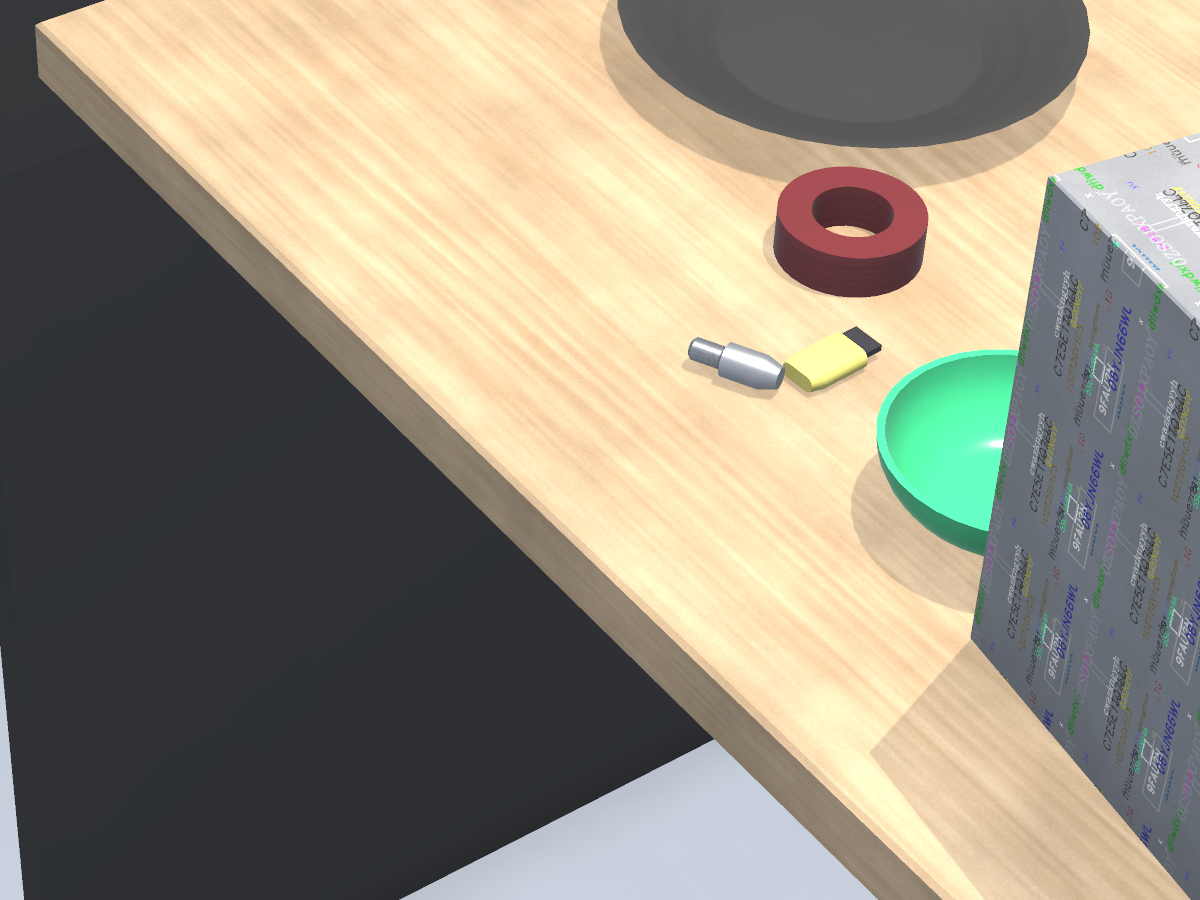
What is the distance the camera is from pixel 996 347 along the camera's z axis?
1274 millimetres

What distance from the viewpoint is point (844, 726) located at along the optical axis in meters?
1.12

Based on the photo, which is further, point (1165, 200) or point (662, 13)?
point (662, 13)

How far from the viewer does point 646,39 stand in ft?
4.54

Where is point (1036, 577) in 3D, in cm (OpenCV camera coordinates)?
(14.2, 4.1, 110.1)

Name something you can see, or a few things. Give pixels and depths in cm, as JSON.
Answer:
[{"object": "plug", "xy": [831, 359], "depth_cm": 125.1}]

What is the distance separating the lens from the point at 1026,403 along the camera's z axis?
1075mm

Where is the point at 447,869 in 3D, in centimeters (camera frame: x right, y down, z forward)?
(-9.2, 25.2, 203.4)

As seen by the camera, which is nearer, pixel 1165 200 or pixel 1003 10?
pixel 1165 200

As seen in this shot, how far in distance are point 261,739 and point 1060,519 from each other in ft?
2.80

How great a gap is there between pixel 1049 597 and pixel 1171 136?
347 millimetres

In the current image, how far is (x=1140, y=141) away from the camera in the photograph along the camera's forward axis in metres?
1.38

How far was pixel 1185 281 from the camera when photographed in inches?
38.93

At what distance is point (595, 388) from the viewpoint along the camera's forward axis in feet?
4.08

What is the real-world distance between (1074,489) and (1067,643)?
0.06 meters

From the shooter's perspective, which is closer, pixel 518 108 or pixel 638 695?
pixel 518 108

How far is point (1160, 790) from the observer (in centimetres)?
106.7

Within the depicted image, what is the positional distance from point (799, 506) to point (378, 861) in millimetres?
839
